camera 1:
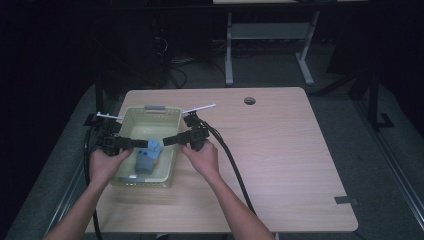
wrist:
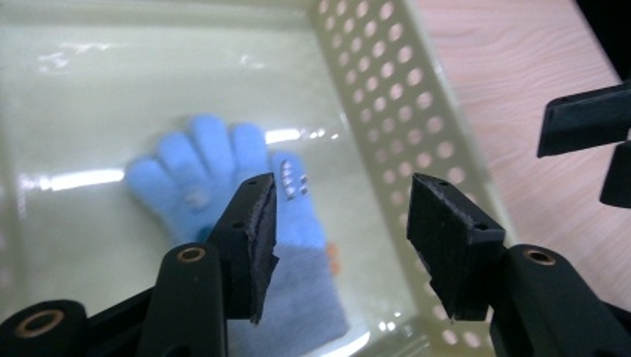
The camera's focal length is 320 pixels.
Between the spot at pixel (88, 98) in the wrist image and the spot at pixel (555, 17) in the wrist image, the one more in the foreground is the spot at pixel (88, 98) in the wrist image.
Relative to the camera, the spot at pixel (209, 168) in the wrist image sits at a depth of 169 millimetres.
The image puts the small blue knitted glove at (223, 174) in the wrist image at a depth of 170 millimetres.
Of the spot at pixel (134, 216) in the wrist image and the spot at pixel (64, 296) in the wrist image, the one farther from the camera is the spot at pixel (134, 216) in the wrist image.
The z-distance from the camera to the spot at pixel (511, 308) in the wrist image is 63 millimetres.
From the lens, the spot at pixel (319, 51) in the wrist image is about 249 millimetres away.
